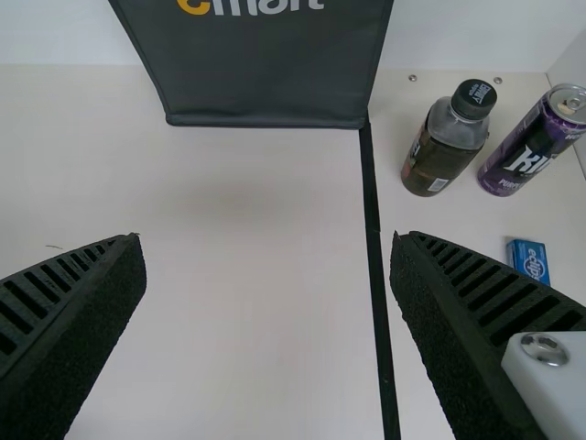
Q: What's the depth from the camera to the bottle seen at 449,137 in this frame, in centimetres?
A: Roughly 38.5 cm
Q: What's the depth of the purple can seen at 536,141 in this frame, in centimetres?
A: Roughly 39.8 cm
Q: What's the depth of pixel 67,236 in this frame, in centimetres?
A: Roughly 46.7 cm
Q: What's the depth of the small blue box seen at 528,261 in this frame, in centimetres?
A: Roughly 43.6 cm
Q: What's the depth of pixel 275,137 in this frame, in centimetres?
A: Roughly 53.5 cm
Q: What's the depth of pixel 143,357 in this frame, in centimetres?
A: Roughly 40.7 cm
